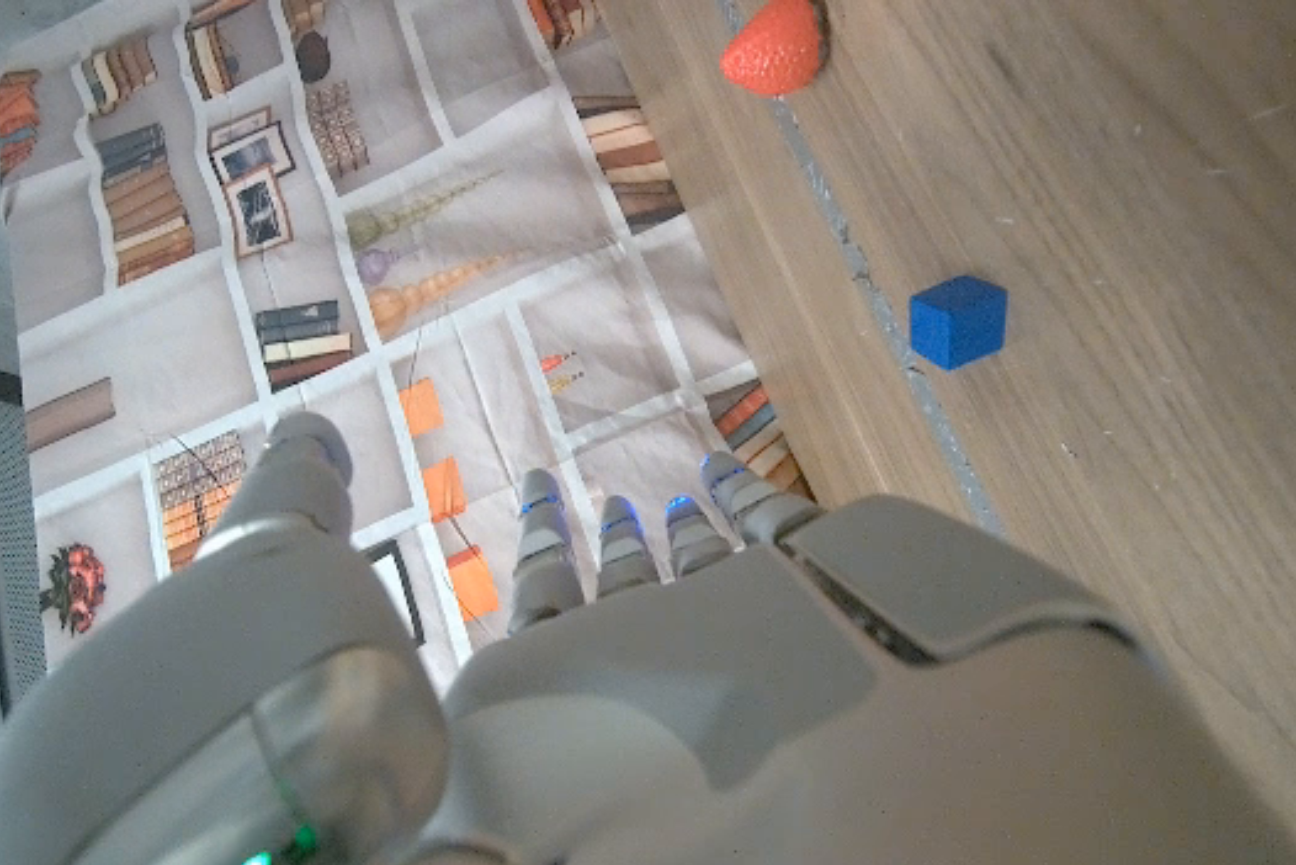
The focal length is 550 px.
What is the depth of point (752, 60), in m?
0.274
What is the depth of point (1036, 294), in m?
0.209
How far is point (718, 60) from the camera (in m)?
0.402
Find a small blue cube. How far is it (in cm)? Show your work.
Location: (959, 321)
Edges: (957, 277), (957, 368)
Apparent span = 368 - 277 = 91 px
True span ~ 3.7 cm
Depth = focal length * true span / apparent span = 550 * 3.7 / 91 = 22.4 cm
